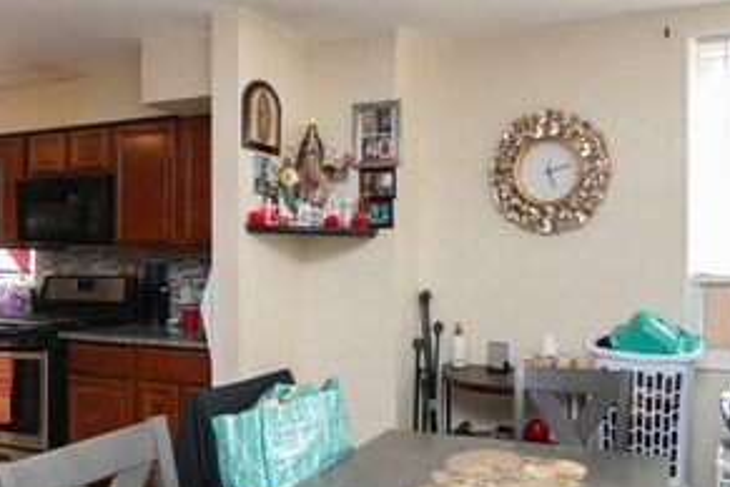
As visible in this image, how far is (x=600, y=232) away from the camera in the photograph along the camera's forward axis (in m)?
3.17

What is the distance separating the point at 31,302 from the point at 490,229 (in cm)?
323

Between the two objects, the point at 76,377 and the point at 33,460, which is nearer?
the point at 33,460

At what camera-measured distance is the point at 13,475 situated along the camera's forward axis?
1.22 m

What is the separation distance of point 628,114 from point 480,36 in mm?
890

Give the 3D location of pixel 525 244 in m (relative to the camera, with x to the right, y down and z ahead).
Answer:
(0.84, 0.01, 3.37)

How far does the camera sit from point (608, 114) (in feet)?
10.3

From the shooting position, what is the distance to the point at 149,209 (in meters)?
4.04

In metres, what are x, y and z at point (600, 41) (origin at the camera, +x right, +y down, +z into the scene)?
(1.17, -0.99, 3.18)

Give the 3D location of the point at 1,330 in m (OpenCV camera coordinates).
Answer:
(-2.00, 0.49, 3.99)

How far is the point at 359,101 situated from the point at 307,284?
102cm

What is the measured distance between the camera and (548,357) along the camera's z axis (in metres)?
3.12

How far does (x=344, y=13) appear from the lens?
323 cm

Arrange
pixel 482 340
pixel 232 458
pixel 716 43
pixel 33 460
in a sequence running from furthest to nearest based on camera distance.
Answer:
pixel 482 340 > pixel 716 43 > pixel 232 458 > pixel 33 460

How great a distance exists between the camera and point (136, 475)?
1.48m

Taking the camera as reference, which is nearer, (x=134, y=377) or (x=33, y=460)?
(x=33, y=460)

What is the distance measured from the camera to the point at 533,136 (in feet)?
10.9

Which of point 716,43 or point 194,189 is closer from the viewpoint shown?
point 716,43

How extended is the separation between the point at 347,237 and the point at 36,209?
2185 millimetres

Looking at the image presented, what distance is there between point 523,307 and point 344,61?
62.7 inches

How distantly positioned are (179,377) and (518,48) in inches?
95.2

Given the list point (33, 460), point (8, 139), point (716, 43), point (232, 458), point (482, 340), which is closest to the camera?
point (33, 460)

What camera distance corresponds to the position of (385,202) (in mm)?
3459
